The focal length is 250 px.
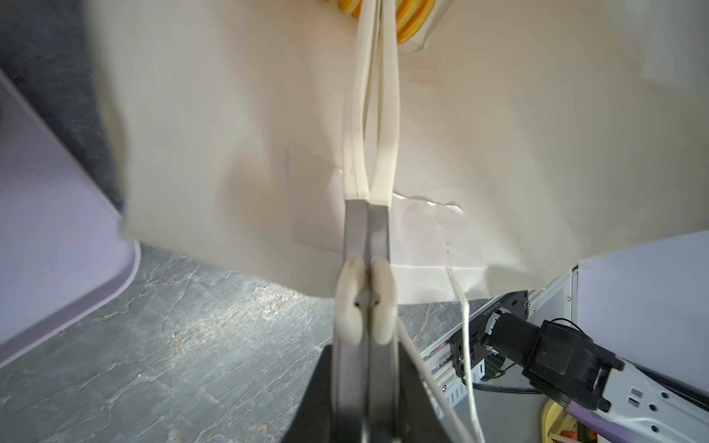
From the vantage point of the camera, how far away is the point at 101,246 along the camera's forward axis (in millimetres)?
172

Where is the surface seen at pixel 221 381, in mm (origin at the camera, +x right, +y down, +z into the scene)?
(-126, 139, 226)

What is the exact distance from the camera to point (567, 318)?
1.906 feet

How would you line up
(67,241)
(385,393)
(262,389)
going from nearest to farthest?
(385,393) → (67,241) → (262,389)

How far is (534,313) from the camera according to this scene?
49.7 centimetres

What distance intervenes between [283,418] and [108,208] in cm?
23.9

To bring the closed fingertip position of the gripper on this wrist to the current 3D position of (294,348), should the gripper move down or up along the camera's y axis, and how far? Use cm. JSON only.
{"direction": "down", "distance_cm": 7.4}

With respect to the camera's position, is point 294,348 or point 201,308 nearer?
point 201,308

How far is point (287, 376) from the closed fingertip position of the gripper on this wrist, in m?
0.205

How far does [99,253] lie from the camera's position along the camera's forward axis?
172 mm

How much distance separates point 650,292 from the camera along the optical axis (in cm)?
49.1

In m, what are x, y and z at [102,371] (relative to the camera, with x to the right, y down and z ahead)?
(-0.191, 0.106, 0.184)

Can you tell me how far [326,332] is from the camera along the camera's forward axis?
272mm

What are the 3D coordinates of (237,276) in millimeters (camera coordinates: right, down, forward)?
(-108, 48, 221)

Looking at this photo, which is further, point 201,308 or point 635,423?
point 635,423

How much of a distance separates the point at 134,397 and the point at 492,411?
54.1cm

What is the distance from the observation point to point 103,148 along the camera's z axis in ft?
0.554

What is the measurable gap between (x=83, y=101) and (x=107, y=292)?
0.121 metres

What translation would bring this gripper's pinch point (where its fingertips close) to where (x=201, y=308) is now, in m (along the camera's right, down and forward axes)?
(-0.133, 0.020, 0.117)

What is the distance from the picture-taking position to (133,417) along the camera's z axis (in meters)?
0.197

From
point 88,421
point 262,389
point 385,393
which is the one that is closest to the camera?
point 385,393

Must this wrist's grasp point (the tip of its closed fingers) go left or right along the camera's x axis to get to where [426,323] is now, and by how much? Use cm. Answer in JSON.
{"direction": "right", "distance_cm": 9.5}

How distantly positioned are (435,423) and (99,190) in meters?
0.230

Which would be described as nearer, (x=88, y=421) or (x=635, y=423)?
(x=88, y=421)

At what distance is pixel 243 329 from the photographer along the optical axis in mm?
230

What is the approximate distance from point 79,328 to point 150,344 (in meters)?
0.044
